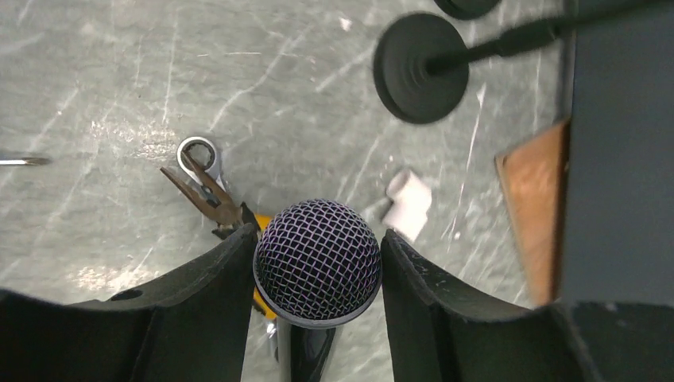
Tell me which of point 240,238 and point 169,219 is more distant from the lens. point 169,219
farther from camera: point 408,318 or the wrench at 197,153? the wrench at 197,153
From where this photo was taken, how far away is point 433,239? 387mm
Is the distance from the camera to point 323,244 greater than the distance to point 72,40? no
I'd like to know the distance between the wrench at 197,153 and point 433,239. 262mm
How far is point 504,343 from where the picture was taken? 46mm
